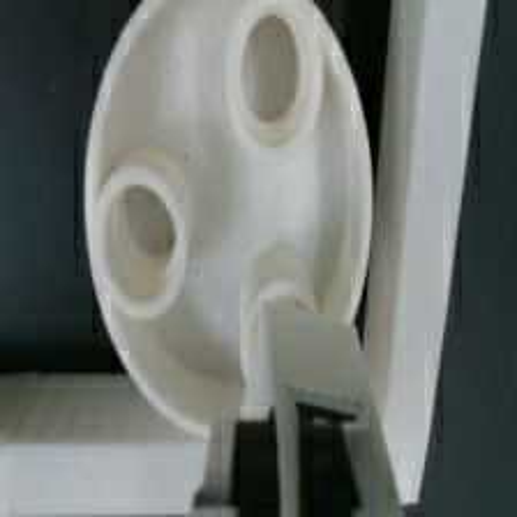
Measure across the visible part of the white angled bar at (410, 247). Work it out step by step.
True size ~ 3.0 cm
Opposite edges: (375, 244), (453, 252)
Size in the image = sqrt((453 - 375)**2 + (252 - 244)**2) = 78 px
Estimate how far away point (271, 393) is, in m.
0.078
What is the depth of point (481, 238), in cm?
17.1
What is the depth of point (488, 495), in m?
0.202
